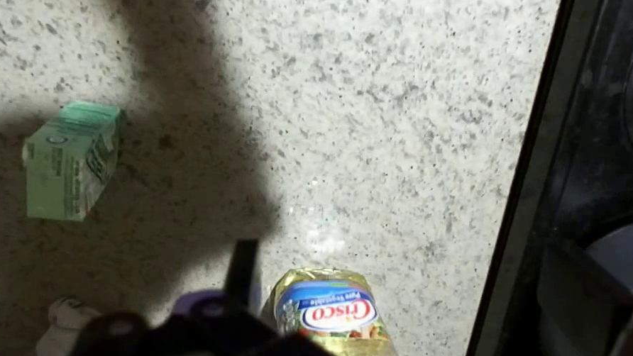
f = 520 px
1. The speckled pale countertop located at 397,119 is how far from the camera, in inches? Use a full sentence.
The range from the camera to the speckled pale countertop located at 397,119 is 19 in.
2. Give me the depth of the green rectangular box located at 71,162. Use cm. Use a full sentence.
Looking through the camera, the green rectangular box located at 71,162 is about 36 cm away.
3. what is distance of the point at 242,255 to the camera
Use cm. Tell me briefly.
The depth of the point at 242,255 is 14 cm.
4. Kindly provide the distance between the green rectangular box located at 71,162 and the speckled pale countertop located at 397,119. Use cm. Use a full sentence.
The direct distance between the green rectangular box located at 71,162 and the speckled pale countertop located at 397,119 works out to 28 cm.
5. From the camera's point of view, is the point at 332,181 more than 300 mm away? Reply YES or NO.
YES
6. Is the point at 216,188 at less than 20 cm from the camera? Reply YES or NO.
NO
